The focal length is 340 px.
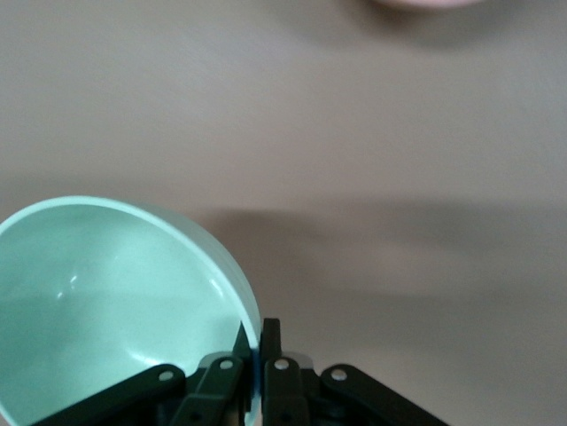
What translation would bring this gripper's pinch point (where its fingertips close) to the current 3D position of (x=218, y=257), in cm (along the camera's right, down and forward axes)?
(-1.7, -4.2, -2.2)

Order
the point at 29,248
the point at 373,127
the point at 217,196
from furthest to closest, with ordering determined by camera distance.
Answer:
1. the point at 217,196
2. the point at 373,127
3. the point at 29,248

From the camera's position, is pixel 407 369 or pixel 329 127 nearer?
pixel 329 127

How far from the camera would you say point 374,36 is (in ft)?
0.696

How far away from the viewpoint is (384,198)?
23.3 cm

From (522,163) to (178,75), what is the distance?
0.766 feet

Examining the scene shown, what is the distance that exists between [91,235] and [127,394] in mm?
103

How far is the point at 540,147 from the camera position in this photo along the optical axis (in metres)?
0.217

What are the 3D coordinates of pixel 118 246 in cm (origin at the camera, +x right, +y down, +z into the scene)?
(-9.1, 1.7, 18.6)

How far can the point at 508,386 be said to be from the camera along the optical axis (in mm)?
252

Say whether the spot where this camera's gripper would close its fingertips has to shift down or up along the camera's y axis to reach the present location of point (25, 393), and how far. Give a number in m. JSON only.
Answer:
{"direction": "down", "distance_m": 0.028}

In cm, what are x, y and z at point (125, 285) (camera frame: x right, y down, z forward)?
(-9.1, 4.0, 19.4)

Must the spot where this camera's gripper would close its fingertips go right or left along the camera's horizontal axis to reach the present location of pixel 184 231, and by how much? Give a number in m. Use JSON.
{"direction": "left", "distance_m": 0.030}

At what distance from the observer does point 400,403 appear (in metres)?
0.096

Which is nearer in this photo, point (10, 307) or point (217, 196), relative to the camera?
point (10, 307)

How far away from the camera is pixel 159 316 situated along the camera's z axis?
0.648 ft

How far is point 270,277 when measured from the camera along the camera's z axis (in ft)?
0.829

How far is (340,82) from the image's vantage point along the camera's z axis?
0.722 ft

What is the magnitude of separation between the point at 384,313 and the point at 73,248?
204 millimetres

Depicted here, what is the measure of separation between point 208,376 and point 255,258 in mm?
142

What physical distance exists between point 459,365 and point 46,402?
263mm

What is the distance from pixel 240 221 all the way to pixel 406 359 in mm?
161

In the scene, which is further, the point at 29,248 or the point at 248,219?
the point at 248,219

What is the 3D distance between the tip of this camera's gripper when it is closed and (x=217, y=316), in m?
0.040

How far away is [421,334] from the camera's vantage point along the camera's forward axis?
0.250 m

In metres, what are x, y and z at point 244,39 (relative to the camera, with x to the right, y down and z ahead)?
(-0.027, -0.113, 0.221)

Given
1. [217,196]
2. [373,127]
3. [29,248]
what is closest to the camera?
[29,248]
